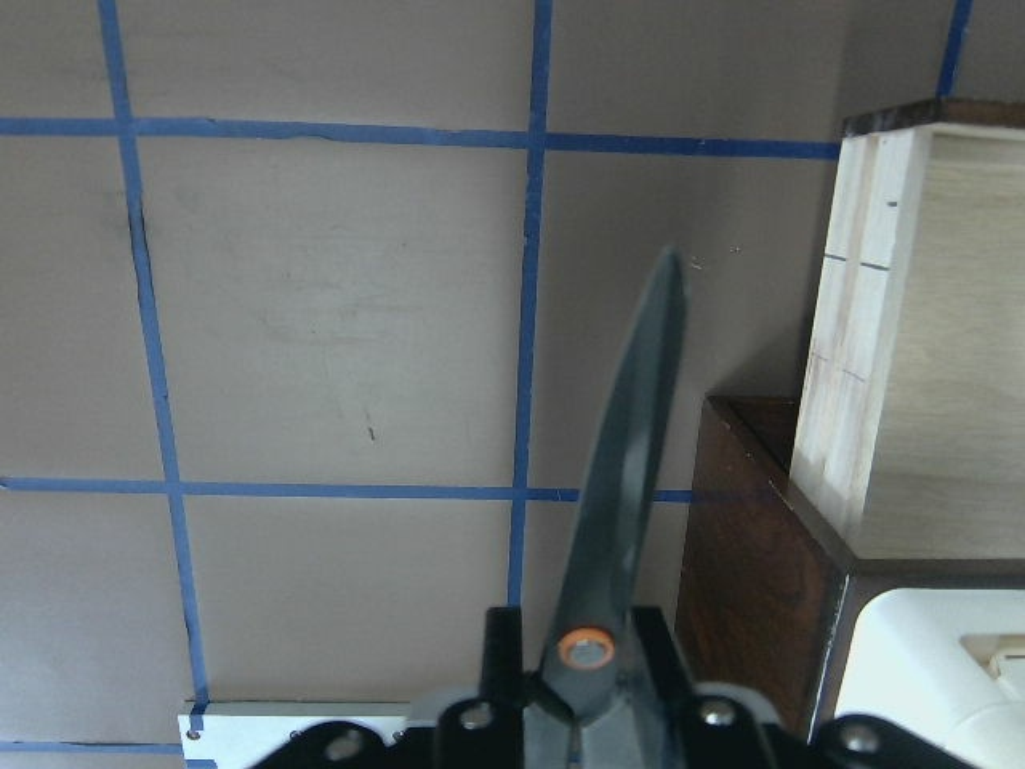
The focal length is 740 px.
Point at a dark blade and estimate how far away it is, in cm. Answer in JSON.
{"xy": [628, 449], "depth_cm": 12.9}
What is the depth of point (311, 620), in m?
0.562
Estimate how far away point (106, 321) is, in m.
0.475
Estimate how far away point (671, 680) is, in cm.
12.5
